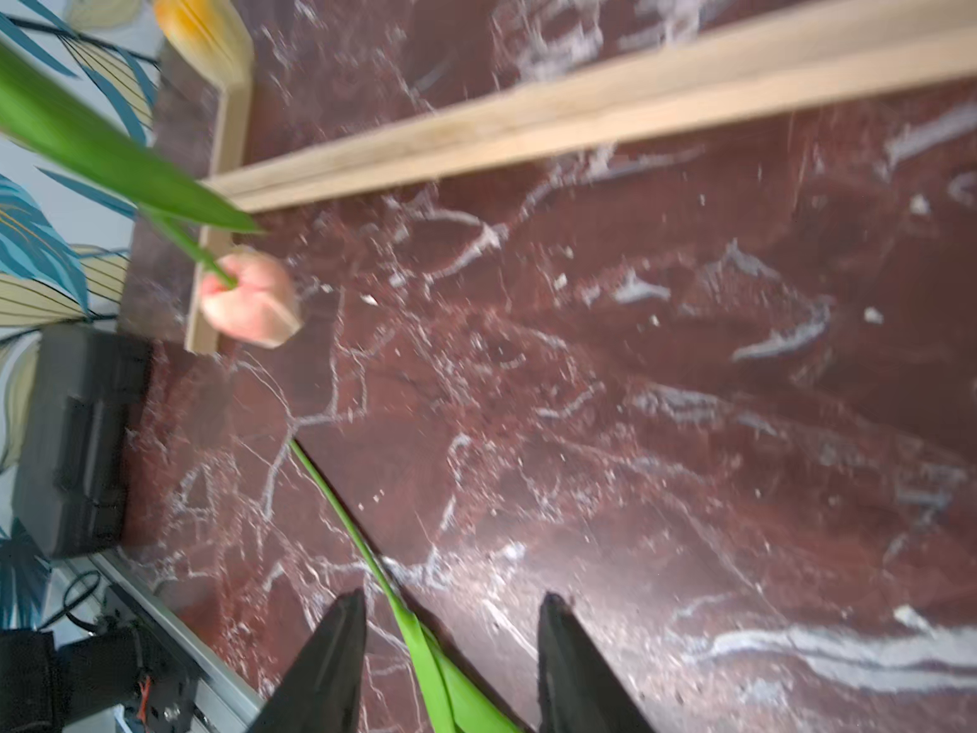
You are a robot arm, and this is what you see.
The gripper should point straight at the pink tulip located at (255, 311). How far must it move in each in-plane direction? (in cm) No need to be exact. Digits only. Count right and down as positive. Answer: -8, -3
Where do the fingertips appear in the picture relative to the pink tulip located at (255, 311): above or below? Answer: below
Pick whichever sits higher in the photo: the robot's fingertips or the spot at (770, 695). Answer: the robot's fingertips
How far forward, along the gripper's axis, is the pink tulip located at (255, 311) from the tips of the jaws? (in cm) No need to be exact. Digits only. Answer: 10
